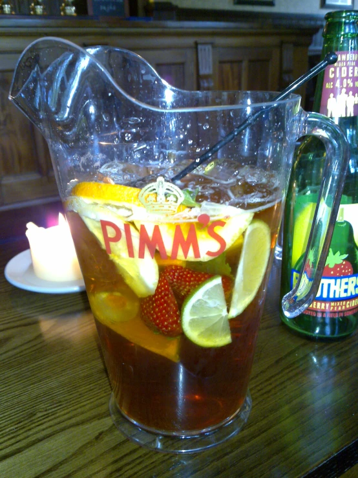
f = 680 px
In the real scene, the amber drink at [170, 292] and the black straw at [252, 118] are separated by 103mm, point to point.
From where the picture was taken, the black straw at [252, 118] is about 366mm away.
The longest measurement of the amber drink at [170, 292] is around 138mm.
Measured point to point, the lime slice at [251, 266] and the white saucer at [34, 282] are 252mm apart.
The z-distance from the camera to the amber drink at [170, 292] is 367mm.
